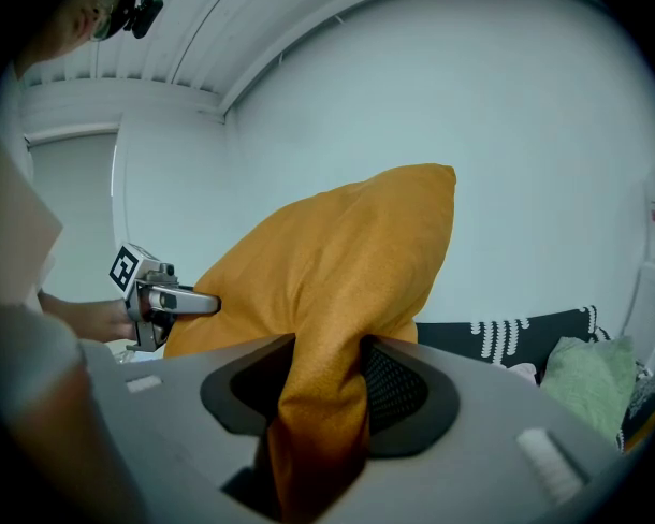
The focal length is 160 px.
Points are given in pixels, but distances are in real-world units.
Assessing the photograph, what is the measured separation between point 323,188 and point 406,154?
0.55m

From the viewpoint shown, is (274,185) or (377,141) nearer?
(377,141)

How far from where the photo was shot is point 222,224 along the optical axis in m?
1.40

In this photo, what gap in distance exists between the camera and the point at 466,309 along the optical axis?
75.0 centimetres

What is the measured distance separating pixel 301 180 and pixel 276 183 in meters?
0.27

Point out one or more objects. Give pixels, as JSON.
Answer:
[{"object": "seat", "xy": [515, 336]}, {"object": "pillow", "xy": [345, 265]}]

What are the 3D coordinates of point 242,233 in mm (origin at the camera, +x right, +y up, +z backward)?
(-911, 301, -1606)

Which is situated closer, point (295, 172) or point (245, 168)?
point (295, 172)

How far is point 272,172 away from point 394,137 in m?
0.98

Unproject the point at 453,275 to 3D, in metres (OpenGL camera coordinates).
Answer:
(0.696, -0.077, -0.760)

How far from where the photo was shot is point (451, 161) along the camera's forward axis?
621 millimetres

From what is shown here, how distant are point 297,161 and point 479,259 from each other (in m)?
1.32

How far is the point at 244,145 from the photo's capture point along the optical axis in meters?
1.34

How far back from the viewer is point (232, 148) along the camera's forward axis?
140.8 centimetres

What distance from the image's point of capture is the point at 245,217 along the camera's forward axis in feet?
5.03

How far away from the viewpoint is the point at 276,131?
3.646 feet

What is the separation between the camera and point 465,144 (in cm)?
55.2

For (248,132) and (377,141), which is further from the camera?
(248,132)
